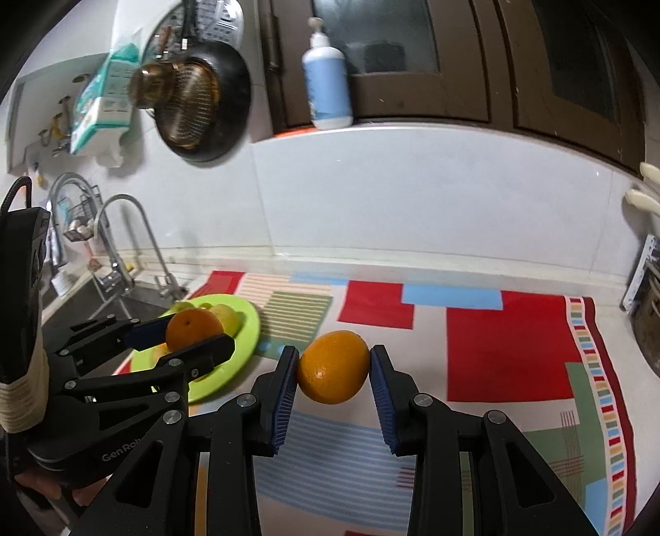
- How do the spot at pixel (469, 321) and the spot at pixel (323, 465) compare, which is closer to the camera?
[A] the spot at pixel (469, 321) [B] the spot at pixel (323, 465)
- [B] the spot at pixel (323, 465)
- Say the depth of the spot at pixel (397, 495).
[A] 0.155 meters [B] 0.089 meters
- [A] 0.155 meters
- Which sits in front relative to the camera, the spot at pixel (316, 330) or the spot at pixel (119, 342)?
[A] the spot at pixel (119, 342) [B] the spot at pixel (316, 330)
- [A] the spot at pixel (119, 342)
